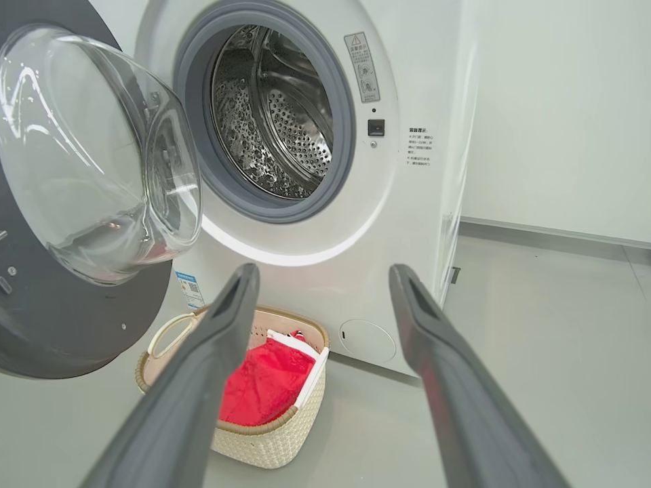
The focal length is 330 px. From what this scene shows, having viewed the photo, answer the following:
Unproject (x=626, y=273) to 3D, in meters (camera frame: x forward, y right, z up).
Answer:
(0.903, 0.802, -0.078)

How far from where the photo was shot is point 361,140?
457mm

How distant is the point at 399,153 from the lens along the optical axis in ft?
1.40

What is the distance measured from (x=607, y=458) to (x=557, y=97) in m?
0.74

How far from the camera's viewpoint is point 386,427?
1.807ft

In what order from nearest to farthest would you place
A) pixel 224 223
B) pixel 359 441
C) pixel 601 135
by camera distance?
pixel 359 441 < pixel 224 223 < pixel 601 135

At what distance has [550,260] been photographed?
977 millimetres

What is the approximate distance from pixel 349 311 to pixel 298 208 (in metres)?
0.20

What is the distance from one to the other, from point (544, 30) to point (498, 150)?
10.53 inches

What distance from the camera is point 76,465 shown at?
50.2 cm

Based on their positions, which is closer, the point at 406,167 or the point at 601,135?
the point at 406,167

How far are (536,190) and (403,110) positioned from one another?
70.6 cm

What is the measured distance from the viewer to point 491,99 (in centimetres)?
86.6

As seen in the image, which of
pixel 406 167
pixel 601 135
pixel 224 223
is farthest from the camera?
pixel 601 135

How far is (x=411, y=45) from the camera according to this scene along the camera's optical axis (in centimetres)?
36.9

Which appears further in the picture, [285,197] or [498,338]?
[498,338]

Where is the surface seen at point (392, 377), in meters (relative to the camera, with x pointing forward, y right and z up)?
(0.644, 0.129, -0.259)

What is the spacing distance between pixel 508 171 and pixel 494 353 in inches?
19.83

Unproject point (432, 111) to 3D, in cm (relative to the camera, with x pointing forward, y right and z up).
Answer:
(39.0, 11.9, 14.7)

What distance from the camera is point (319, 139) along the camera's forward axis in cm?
85.4

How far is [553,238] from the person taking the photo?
1.09m

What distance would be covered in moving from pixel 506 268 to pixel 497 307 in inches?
7.32

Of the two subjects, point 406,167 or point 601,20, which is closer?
point 406,167
